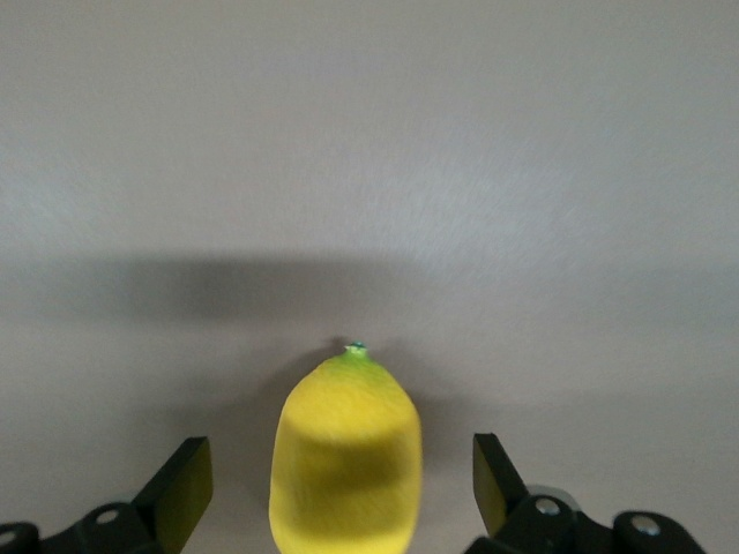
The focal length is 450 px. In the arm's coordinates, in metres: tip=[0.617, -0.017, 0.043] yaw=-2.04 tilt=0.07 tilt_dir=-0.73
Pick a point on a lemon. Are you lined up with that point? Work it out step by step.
Lemon: pixel (344, 484)
Spot straight below the gripper: (342, 441)
Gap right in the image ≈ 0.001 m
Gap up in the image ≈ -0.006 m
Image right, in the arm's axes = (cos(yaw), sin(yaw)) = (cos(-2.04), sin(-2.04)) = (-0.452, -0.892)
Image up, in the arm's axes = (-sin(yaw), cos(yaw)) = (0.892, -0.452)
Move = gap right × image right + gap up × image up = 0.001 × (-0.452, -0.892) + (-0.006) × (0.892, -0.452) = (-0.006, 0.002) m
Goal = tip + move = (0.617, -0.017) + (-0.006, 0.002) = (0.611, -0.015) m
Distance to move = √((-0.006)² + 0.002²) = 0.006 m
Lined up (within 0.02 m)? 0.006 < 0.02, so yes
